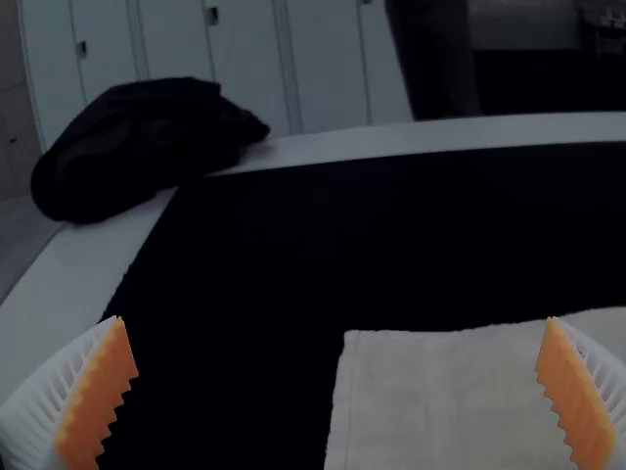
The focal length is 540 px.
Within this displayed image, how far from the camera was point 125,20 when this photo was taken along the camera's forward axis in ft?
8.774

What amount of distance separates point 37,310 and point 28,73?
3.277 meters

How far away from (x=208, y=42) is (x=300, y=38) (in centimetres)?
53.4

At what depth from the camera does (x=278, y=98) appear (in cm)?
302.4

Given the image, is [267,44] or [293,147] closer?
[293,147]

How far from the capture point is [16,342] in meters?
0.342

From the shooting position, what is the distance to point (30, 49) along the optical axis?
2.720 meters

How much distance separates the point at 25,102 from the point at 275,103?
1.739 m

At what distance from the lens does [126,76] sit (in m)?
2.905

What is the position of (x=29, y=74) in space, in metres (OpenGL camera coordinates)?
(-2.066, 1.125, -2.817)

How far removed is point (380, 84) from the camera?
2.954m

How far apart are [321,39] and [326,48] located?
0.061 meters

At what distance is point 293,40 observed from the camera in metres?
2.812

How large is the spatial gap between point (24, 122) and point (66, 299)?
128.58 inches

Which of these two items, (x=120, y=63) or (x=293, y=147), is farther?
(x=120, y=63)

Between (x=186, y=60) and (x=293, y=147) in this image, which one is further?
(x=186, y=60)

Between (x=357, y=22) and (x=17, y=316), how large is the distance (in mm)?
2723

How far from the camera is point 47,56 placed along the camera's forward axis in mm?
2765

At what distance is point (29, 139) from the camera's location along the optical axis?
297.0 centimetres

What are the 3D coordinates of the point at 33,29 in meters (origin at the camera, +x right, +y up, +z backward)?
(-1.985, 1.384, -2.638)

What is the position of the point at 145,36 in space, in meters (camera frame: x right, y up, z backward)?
(-1.154, 1.223, -2.760)
